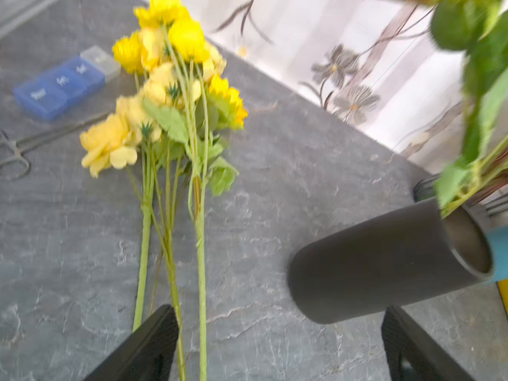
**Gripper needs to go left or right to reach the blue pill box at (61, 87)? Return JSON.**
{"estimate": "left"}

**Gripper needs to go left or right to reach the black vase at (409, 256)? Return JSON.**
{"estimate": "right"}

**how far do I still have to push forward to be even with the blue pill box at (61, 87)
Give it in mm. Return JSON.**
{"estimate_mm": 238}

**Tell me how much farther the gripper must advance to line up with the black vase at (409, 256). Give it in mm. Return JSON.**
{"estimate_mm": 97}

